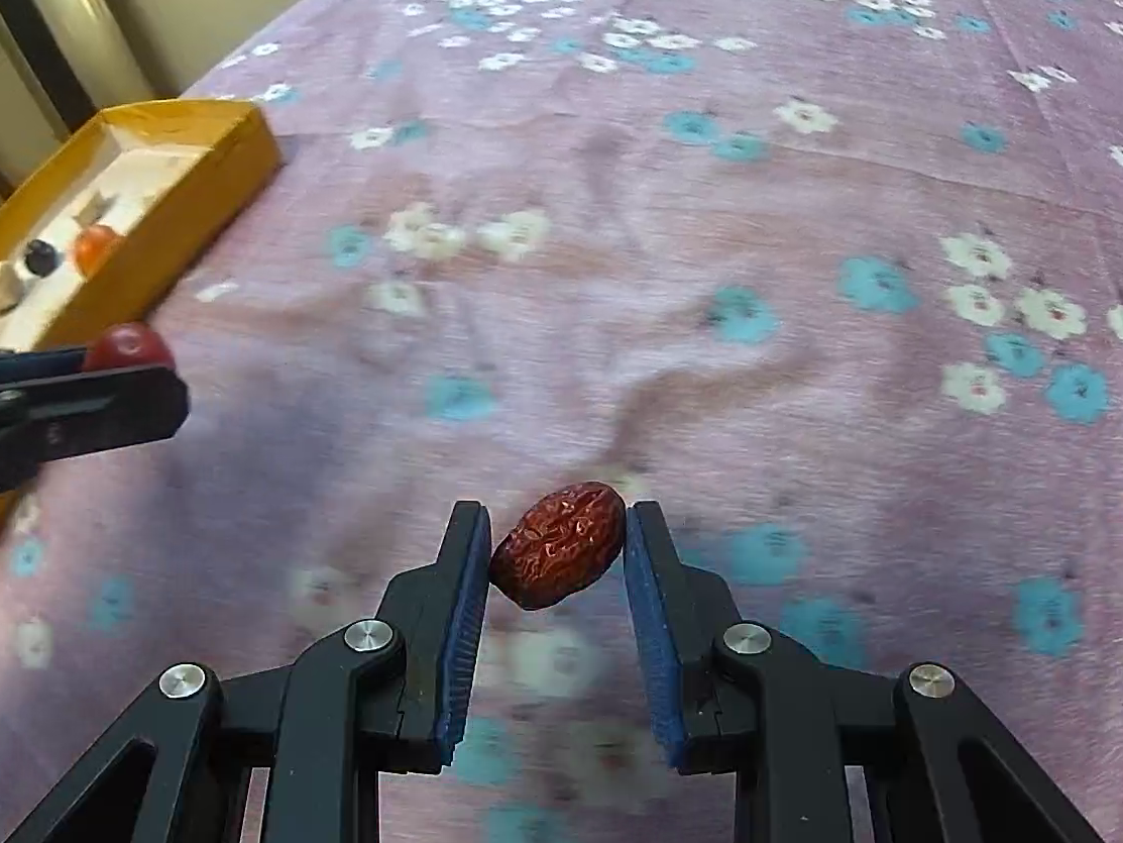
If you read the image row by row starting at the bottom edge, which of the wrinkled red date or the tomato at 128,347 comes up first?
Options: the tomato | the wrinkled red date
Answer: the wrinkled red date
If the image is revealed gradually from the bottom up, which of the wrinkled red date or the tomato at 128,347 appears last?
Options: the tomato | the wrinkled red date
Answer: the tomato
An instruction says 'move ___ from the wrinkled red date to reach the tomato at 128,347' in the camera's view. Which word would make it wrong, left or right?
Options: right | left
Answer: right
To centre the tomato at 128,347 in the photo, should the camera be panned right or left?
Options: right | left
Answer: left
